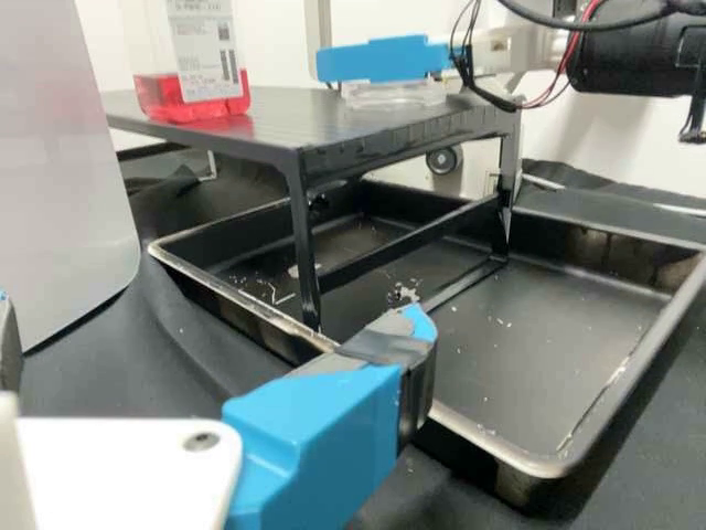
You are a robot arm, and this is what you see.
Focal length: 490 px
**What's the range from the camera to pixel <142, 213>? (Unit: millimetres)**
576 mm

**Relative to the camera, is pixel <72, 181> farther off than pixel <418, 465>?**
Yes

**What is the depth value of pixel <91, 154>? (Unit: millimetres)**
400 mm

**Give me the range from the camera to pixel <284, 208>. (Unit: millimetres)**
537 mm

